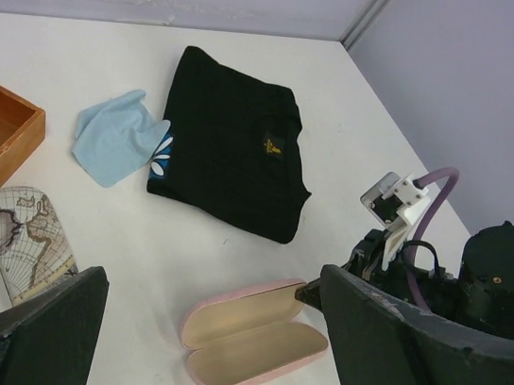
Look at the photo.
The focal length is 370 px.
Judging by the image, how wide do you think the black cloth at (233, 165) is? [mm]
Around 214mm, I'd say.
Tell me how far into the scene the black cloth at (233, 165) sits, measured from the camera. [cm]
Maybe 50cm.
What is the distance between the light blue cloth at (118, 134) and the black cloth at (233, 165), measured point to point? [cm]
Roughly 15cm in a straight line.
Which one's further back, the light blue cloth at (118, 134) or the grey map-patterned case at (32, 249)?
The light blue cloth is the more distant one.
